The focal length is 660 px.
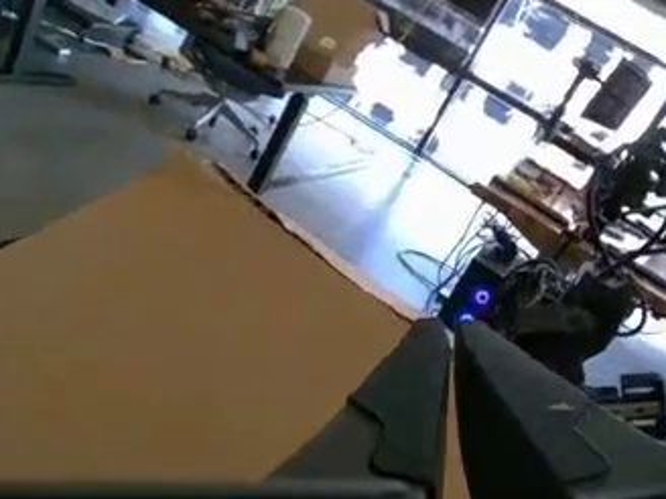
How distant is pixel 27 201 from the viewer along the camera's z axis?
2.504 meters

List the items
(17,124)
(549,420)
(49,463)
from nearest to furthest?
(549,420)
(49,463)
(17,124)

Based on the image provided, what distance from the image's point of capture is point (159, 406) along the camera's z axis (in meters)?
0.198

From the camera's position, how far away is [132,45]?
414.5cm

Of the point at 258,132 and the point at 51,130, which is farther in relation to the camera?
the point at 258,132

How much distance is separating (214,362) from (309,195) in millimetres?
3235

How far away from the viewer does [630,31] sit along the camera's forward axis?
365.0 cm

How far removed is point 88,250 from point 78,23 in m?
4.119

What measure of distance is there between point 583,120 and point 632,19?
1.031 m

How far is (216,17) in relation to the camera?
2546mm

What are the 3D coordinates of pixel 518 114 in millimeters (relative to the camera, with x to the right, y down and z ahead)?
(1107, -802, 3808)

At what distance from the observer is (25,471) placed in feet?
0.593

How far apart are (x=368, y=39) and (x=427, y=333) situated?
2625mm

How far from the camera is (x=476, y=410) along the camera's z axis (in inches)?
3.35

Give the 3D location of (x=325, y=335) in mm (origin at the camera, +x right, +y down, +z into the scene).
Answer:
(-2, 29, 226)

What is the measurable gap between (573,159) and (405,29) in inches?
63.09

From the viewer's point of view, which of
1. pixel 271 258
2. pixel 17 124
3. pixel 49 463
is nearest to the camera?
pixel 49 463

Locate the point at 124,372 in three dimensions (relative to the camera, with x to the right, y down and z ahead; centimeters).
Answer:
(-6.1, 3.7, 20.2)

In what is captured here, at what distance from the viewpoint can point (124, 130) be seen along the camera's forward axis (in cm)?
339.9

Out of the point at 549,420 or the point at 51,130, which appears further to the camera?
the point at 51,130

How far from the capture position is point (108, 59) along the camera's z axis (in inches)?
163.87

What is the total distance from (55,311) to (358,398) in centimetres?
15.8

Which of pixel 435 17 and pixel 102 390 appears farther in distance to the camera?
pixel 435 17
